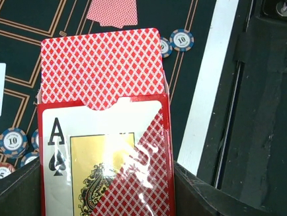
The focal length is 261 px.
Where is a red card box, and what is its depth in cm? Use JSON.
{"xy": [105, 211], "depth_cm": 12.3}
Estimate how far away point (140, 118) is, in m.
0.13
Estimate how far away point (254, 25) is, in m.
0.44
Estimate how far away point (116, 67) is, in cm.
13.5
